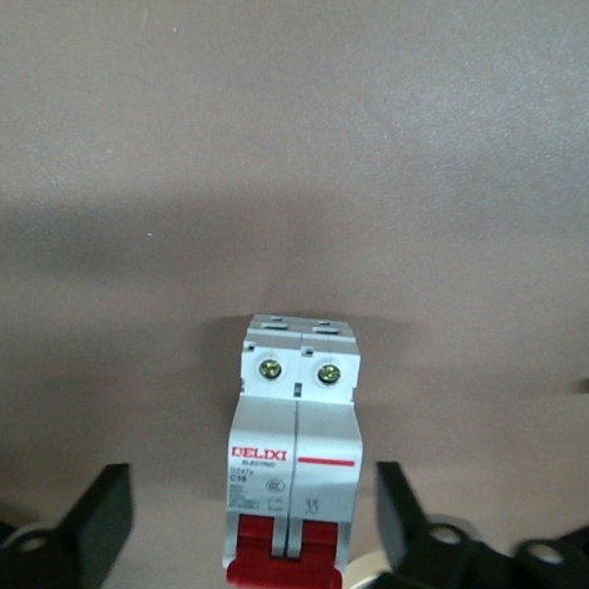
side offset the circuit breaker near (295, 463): right 1.3cm
